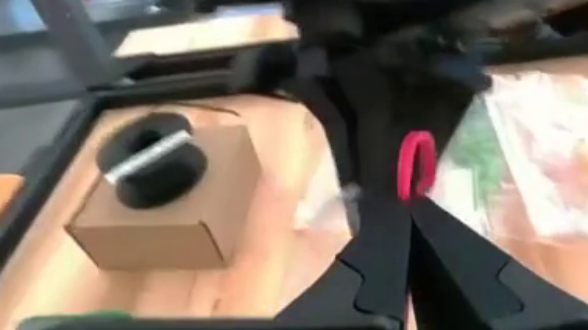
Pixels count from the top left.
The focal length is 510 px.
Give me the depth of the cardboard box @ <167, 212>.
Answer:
Estimated at 36.4 cm.
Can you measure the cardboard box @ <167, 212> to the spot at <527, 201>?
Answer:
Around 24.2 cm.
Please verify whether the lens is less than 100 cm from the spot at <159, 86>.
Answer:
yes
